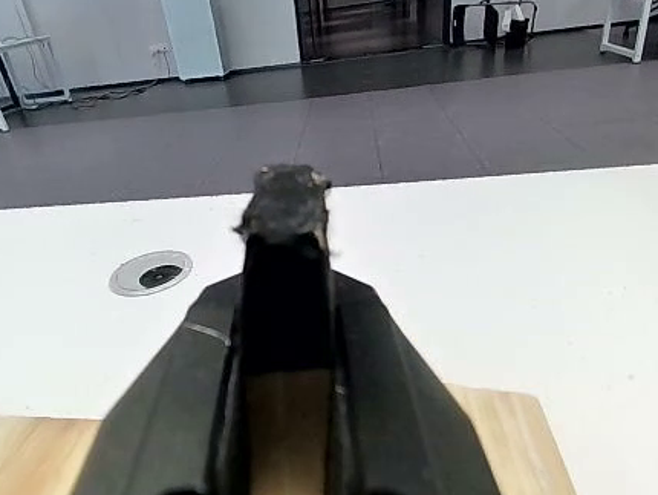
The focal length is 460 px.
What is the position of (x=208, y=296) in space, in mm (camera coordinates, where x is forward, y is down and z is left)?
(78, 8, 21)

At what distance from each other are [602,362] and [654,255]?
0.106 meters

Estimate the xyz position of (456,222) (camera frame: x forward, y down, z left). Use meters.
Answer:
(0.335, -0.017, -0.089)

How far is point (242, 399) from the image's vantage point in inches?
2.64

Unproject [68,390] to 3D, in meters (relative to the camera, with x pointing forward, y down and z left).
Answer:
(0.220, 0.070, 0.129)

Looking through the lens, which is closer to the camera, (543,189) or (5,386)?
(5,386)

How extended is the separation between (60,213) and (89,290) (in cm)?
15.2

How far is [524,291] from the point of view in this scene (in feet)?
0.862

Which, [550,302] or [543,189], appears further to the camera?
[543,189]

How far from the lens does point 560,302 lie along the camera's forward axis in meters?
0.253

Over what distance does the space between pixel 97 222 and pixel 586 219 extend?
0.373m

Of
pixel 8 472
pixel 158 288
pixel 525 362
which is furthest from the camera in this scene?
pixel 158 288

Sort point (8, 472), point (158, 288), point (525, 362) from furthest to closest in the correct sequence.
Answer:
1. point (158, 288)
2. point (525, 362)
3. point (8, 472)

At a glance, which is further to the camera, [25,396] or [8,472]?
[25,396]

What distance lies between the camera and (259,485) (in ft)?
0.246

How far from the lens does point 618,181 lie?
1.203 feet

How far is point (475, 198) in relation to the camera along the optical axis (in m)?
0.367

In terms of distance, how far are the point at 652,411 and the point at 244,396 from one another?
19.0cm

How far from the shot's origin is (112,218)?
15.24 inches

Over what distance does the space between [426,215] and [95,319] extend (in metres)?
0.236

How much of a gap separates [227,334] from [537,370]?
0.184 meters

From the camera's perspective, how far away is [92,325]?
26.4cm

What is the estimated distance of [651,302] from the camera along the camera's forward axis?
24.8 cm
